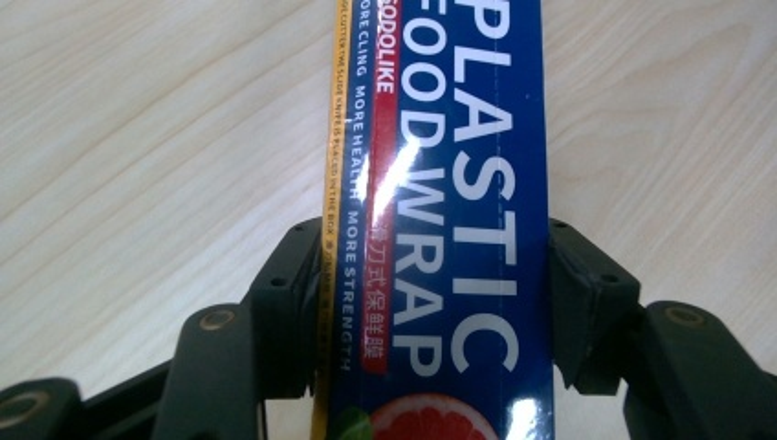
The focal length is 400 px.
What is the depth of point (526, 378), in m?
0.081
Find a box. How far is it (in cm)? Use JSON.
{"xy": [435, 371], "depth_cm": 8.0}
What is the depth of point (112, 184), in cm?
14.1
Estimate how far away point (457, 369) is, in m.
0.080
